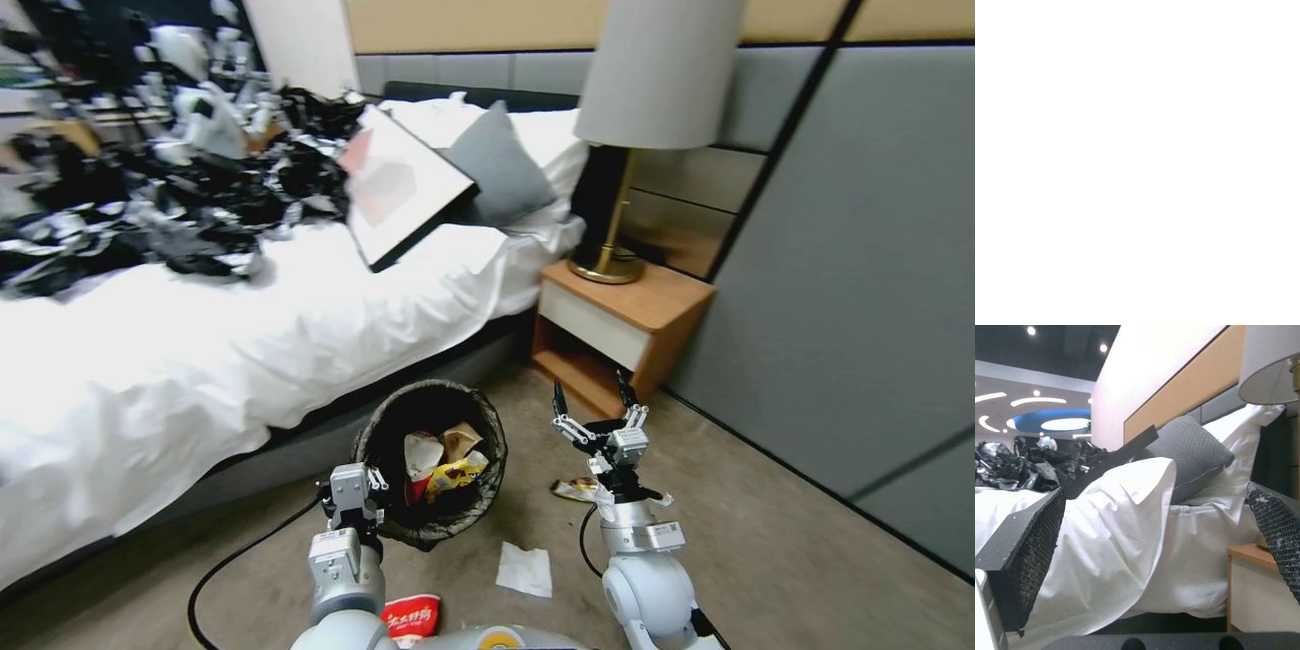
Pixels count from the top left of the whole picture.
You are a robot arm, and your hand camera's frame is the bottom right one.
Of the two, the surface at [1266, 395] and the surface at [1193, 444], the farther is the surface at [1193, 444].
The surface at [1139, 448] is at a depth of 65 cm.
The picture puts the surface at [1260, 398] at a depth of 52 cm.
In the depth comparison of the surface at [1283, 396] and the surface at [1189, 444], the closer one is the surface at [1283, 396].
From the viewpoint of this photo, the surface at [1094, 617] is 42 cm away.
